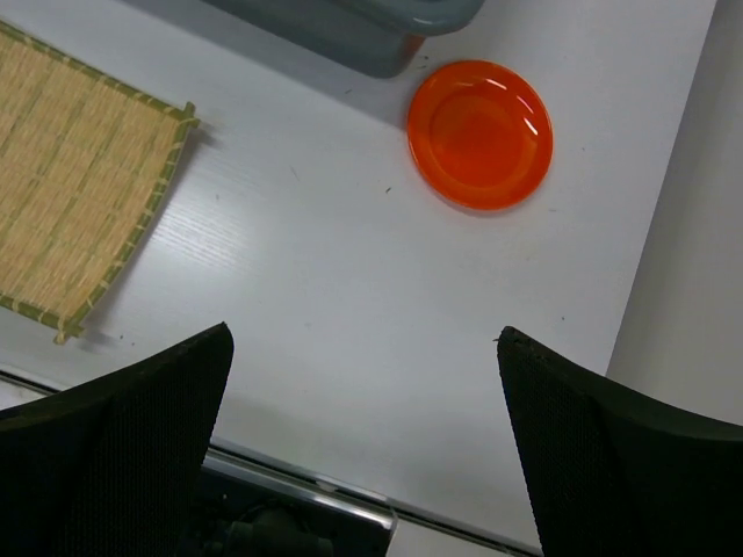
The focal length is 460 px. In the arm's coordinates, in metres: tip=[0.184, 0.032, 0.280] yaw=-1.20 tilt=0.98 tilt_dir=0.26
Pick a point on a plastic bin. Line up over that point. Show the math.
Plastic bin: pixel (369, 35)
Going straight down, the gripper lands at: (327, 325)
Offset right in the picture ≈ 0.027 m
Offset up in the picture ≈ 0.234 m
Picture right, in the arm's axes = (cos(yaw), sin(yaw)) = (cos(-1.20), sin(-1.20)) = (0.362, -0.932)
Picture up, in the arm's axes = (-sin(yaw), cos(yaw)) = (0.932, 0.362)
Move = offset right · picture right + offset up · picture up = 0.027 · (0.362, -0.932) + 0.234 · (0.932, 0.362) = (0.228, 0.060) m
New position = tip + move = (0.184, 0.032) + (0.228, 0.060) = (0.412, 0.092) m
Length of the move = √(0.228² + 0.060²) = 0.236 m
Lined up before the move (within 0.02 m)? 0.236 ≥ 0.02, so no
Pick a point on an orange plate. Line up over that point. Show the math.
Orange plate: pixel (478, 122)
Going straight down, the gripper lands at: (327, 325)
Offset right in the picture ≈ 0.148 m
Offset up in the picture ≈ 0.203 m
Picture right, in the arm's axes = (cos(yaw), sin(yaw)) = (cos(-1.20), sin(-1.20)) = (0.362, -0.932)
Picture up, in the arm's axes = (-sin(yaw), cos(yaw)) = (0.932, 0.362)
Move = offset right · picture right + offset up · picture up = 0.148 · (0.362, -0.932) + 0.203 · (0.932, 0.362) = (0.243, -0.064) m
New position = tip + move = (0.184, 0.032) + (0.243, -0.064) = (0.427, -0.032) m
Length of the move = √(0.243² + (-0.064)²) = 0.251 m
Lined up before the move (within 0.02 m)? 0.251 ≥ 0.02, so no
